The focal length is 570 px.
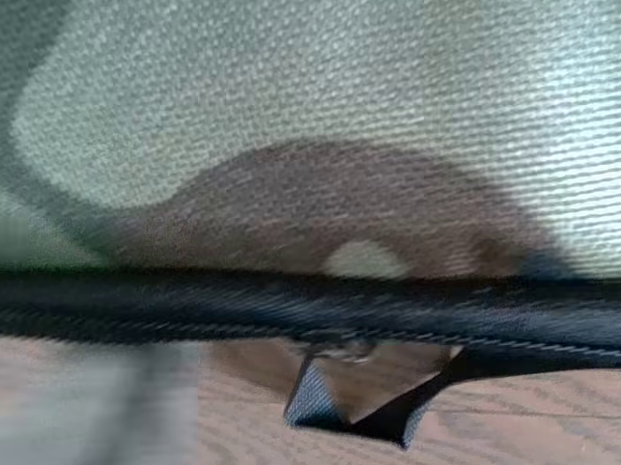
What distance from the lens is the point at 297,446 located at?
0.304m

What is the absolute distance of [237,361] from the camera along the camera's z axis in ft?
0.982

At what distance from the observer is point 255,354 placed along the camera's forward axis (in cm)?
29.1

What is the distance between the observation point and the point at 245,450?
321 millimetres

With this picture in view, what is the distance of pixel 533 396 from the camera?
24.0 centimetres

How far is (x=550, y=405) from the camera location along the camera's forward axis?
0.239m

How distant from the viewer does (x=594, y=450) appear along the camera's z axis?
0.778 ft

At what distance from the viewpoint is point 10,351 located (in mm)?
371
